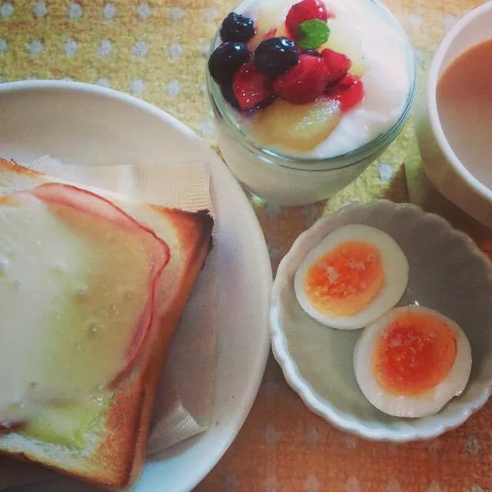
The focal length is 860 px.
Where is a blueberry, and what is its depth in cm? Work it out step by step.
Position in the image: (276, 56)
Edge pixels: (254, 64), (297, 48)
Span in the image = sqrt((297 - 254)^2 + (64 - 48)^2) = 46 px
True span ≈ 1.6 cm
Distance from the camera = focal length * true span / span in the image = 860 * 1.6 / 46 = 29.9 cm
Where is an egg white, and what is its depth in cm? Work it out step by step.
Position in the image: (410, 401)
Edge pixels: (354, 363), (469, 377)
Span in the image = sqrt((469 - 354)^2 + (377 - 363)^2) = 116 px
True span ≈ 4.7 cm
Distance from the camera = focal length * true span / span in the image = 860 * 4.7 / 116 = 34.8 cm
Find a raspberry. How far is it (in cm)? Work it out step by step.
Position in the image: (303, 81)
Edge pixels: (280, 97), (325, 64)
Span in the image = sqrt((325 - 280)^2 + (97 - 64)^2) = 56 px
True span ≈ 2.0 cm
Distance from the camera = focal length * true span / span in the image = 860 * 2.0 / 56 = 30.7 cm
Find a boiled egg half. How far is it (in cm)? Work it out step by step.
Position in the image: (412, 361)
Edge pixels: (355, 375), (469, 347)
Span in the image = sqrt((469 - 355)^2 + (375 - 347)^2) = 117 px
True span ≈ 4.7 cm
Distance from the camera = focal length * true span / span in the image = 860 * 4.7 / 117 = 34.5 cm
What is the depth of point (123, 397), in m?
0.336
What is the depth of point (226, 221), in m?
0.363
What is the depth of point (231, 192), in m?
0.362
